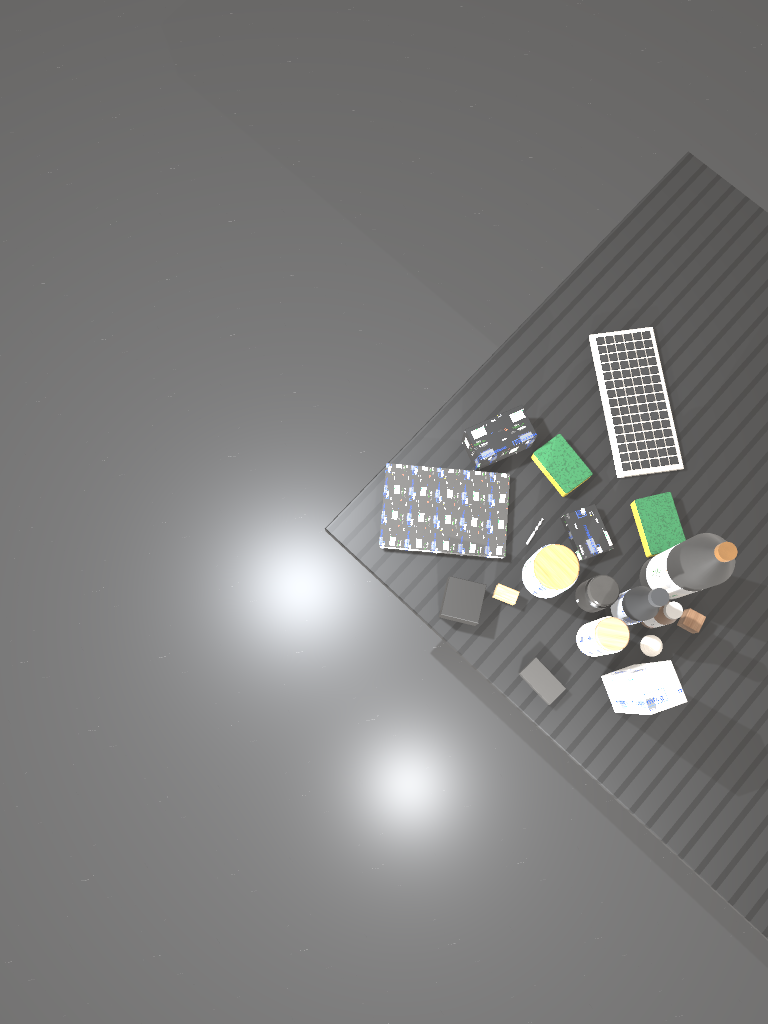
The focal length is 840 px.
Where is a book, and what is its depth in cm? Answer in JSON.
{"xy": [445, 511], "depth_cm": 161.7}
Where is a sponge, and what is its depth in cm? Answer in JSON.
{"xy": [561, 465], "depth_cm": 162.7}
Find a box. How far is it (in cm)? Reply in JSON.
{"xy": [586, 532], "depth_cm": 160.3}
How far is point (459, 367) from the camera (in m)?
2.66
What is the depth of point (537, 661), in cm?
155.9
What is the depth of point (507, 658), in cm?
158.2
